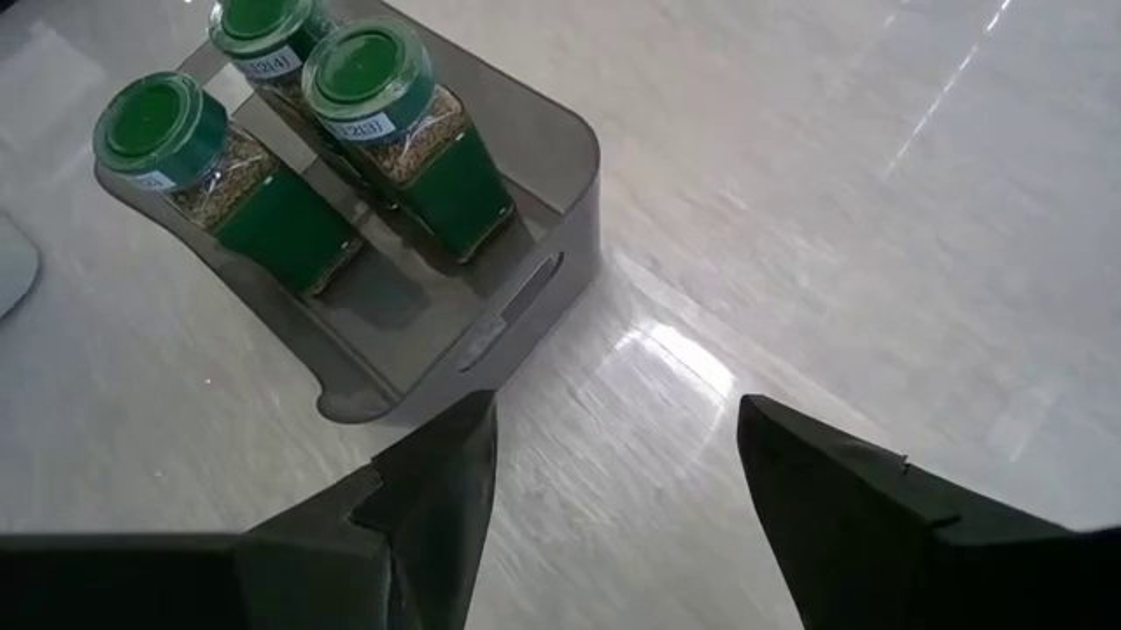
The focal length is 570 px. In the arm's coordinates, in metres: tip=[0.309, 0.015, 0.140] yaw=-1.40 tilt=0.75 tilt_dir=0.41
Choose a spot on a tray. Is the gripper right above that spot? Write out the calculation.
Tray: at (423, 326)
Where the gripper would land: (660, 478)
Error right in the image ≈ -0.115 m
Error up in the image ≈ 0.077 m
Image right, in the arm's axes = (cos(yaw), sin(yaw)) = (cos(-1.40), sin(-1.40)) = (0.170, -0.985)
Image up, in the arm's axes = (-sin(yaw), cos(yaw)) = (0.985, 0.170)
Move = error right × image right + error up × image up = -0.115 × (0.170, -0.985) + 0.077 × (0.985, 0.170) = (0.056, 0.126) m
New position = tip + move = (0.309, 0.015) + (0.056, 0.126) = (0.365, 0.141) m
Distance to move = √(0.056² + 0.126²) = 0.138 m
Lined up (within 0.02 m)? 0.138 ≥ 0.02, so no
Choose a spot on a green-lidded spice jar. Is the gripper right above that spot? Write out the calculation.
Green-lidded spice jar: at (172, 146)
Where the gripper would land: (660, 478)
Error right in the image ≈ -0.159 m
Error up in the image ≈ 0.108 m
Image right, in the arm's axes = (cos(yaw), sin(yaw)) = (cos(-1.40), sin(-1.40)) = (0.170, -0.985)
Image up, in the arm's axes = (-sin(yaw), cos(yaw)) = (0.985, 0.170)
Move = error right × image right + error up × image up = -0.159 × (0.170, -0.985) + 0.108 × (0.985, 0.170) = (0.079, 0.175) m
New position = tip + move = (0.309, 0.015) + (0.079, 0.175) = (0.388, 0.190) m
Distance to move = √(0.079² + 0.175²) = 0.192 m
Lined up (within 0.02 m)? 0.192 ≥ 0.02, so no
